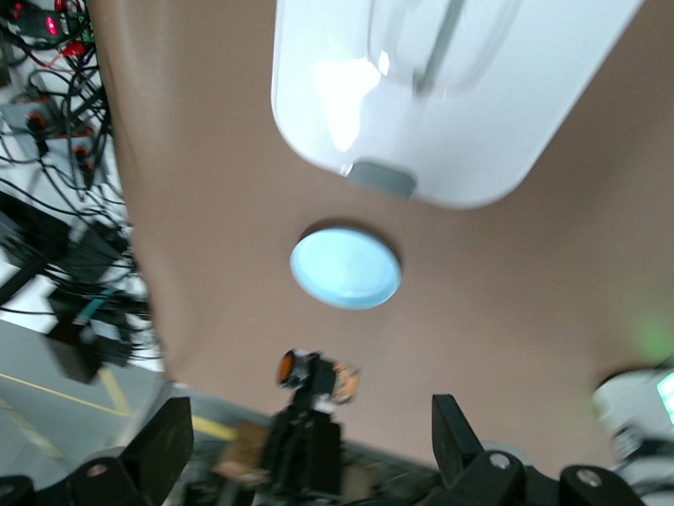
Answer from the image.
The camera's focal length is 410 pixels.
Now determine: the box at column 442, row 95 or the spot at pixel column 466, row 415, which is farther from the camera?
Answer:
spot at pixel column 466, row 415
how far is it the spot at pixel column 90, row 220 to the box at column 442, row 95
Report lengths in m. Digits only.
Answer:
0.757
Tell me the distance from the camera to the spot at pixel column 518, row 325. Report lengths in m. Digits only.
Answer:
0.726
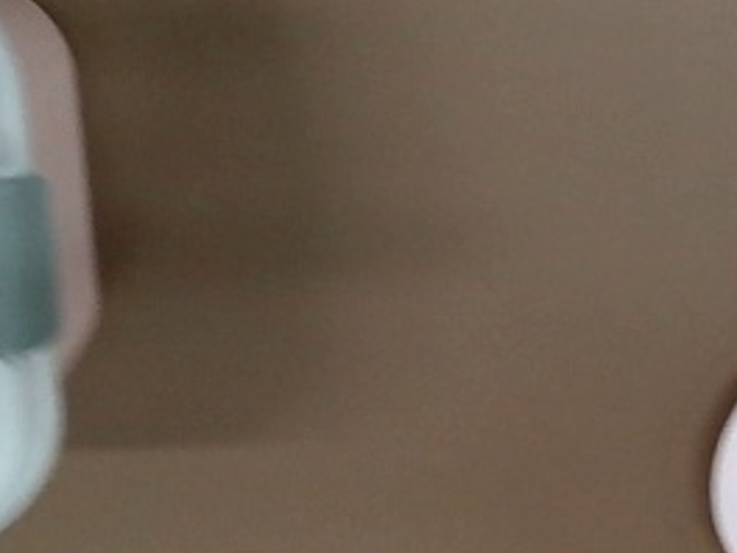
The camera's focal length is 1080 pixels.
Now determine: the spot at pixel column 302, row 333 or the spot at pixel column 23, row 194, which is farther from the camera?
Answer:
spot at pixel column 302, row 333
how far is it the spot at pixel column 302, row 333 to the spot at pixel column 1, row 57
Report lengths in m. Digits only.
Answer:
0.232
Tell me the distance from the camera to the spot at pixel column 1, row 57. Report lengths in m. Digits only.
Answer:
0.399
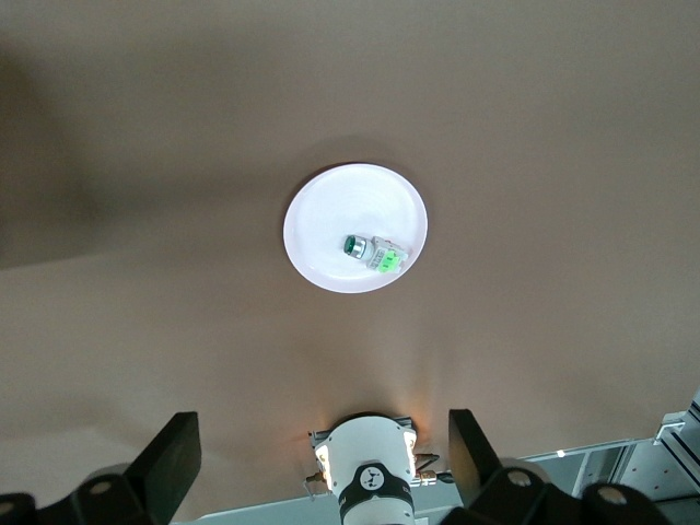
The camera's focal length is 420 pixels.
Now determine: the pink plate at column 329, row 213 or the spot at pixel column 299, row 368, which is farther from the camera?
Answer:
spot at pixel column 299, row 368
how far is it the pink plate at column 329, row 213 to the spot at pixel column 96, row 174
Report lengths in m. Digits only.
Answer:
0.273
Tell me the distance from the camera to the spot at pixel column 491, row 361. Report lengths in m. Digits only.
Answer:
0.722
